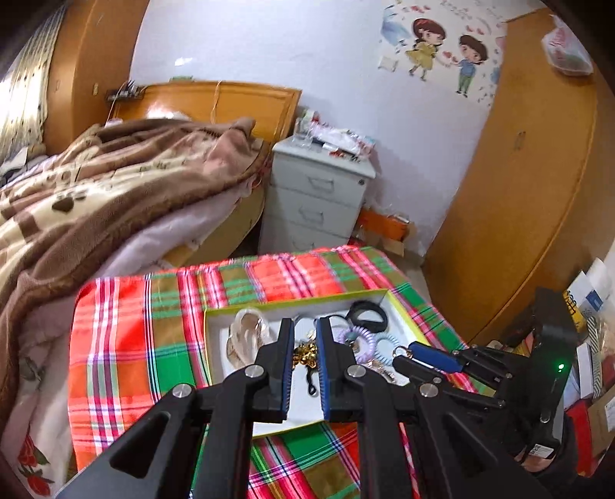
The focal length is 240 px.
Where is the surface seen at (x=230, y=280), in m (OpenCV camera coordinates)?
(-0.108, 0.023, 0.335)

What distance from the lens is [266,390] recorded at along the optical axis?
0.071 m

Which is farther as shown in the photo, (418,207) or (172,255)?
(418,207)

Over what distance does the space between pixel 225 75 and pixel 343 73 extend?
712 millimetres

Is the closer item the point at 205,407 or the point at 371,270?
the point at 205,407

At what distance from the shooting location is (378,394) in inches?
2.51

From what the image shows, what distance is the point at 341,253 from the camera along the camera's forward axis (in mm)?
468

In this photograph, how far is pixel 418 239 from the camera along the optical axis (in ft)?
4.653

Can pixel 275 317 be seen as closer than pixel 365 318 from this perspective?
Yes

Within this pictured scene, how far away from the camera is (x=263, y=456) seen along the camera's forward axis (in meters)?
0.170

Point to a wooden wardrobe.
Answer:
[519, 192]

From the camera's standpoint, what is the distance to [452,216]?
1.190 meters

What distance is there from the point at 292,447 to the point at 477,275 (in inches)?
40.81

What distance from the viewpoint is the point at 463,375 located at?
11.41 inches

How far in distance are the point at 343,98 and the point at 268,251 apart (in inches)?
36.61

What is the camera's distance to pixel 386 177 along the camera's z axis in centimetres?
124.7

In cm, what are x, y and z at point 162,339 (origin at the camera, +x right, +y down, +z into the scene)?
(-16.9, 9.0, 23.7)

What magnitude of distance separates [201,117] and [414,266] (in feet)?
5.466
